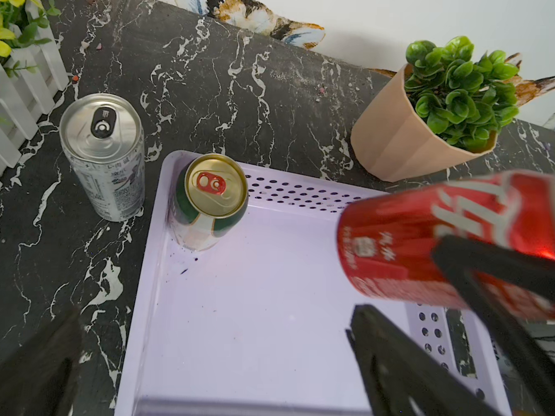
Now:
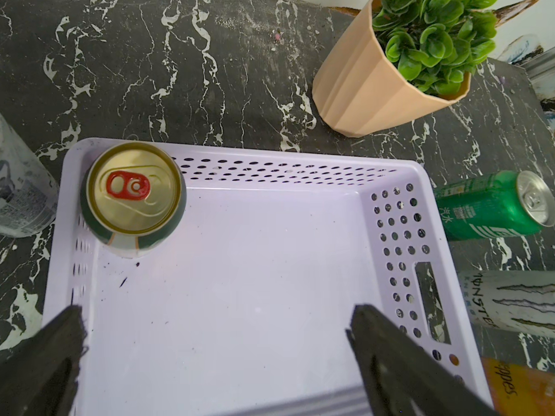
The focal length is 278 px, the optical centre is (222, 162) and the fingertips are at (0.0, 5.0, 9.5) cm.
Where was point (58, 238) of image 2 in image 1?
[155, 216]
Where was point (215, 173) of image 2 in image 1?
[264, 192]
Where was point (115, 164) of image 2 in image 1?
[203, 167]
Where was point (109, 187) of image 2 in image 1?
[198, 181]
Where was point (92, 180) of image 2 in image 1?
[188, 175]
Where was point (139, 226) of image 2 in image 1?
[216, 212]
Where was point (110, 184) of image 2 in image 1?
[199, 179]
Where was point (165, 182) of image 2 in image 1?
[236, 185]
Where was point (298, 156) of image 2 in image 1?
[337, 186]
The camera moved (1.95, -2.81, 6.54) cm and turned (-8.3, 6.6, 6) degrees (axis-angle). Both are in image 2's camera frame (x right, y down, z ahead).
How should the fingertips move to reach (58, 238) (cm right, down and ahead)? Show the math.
In image 1: (155, 216)
Lens distortion: small
With the camera's turn undone = (155, 216) rotated by (8.3, -6.6, -6) degrees = (126, 185)
Disparity in x = 126 - 58 = 68 px
Pixels from centre = 126 - 222 = -96 px
Depth = (focal length · move right - pixels from centre · move ahead) / disparity = (278 · 1.95 - (-96) · 6.54) / 68 = (542.1 - (-627.84)) / 68 = 1169.94 / 68 = 17.2 cm
Right of the camera ≈ -10.1 cm
Down from the camera ≈ 4.4 cm
From the fingertips = (right, down, depth) - fingertips = (-10.1, 4.4, 17.2) - (0.0, 5.0, 9.5) = (-10.1, -0.6, 7.7) cm
If I closed now, would that point be between the fingertips? no
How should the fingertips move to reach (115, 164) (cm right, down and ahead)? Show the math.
In image 1: (203, 167)
Lens distortion: small
With the camera's turn undone = (203, 167) rotated by (8.3, -6.6, -6) degrees = (169, 130)
Disparity in x = 169 - 115 = 54 px
Pixels from centre = 169 - 222 = -53 px
Depth = (focal length · move right - pixels from centre · move ahead) / disparity = (278 · 1.95 - (-53) · 6.54) / 54 = (542.1 - (-346.62)) / 54 = 888.72 / 54 = 16.5 cm
Right of the camera = (x - centre x) · depth / focal length = (115 - 222) · 16.5 / 278 = -6.4 cm
Down from the camera = (y - centre y) · depth / focal length = (164 - 162) · 16.5 / 278 = 0.1 cm
From the fingertips = (right, down, depth) - fingertips = (-6.4, 0.1, 16.5) - (0.0, 5.0, 9.5) = (-6.4, -4.9, 7.0) cm
If I closed now, would that point be between the fingertips? no
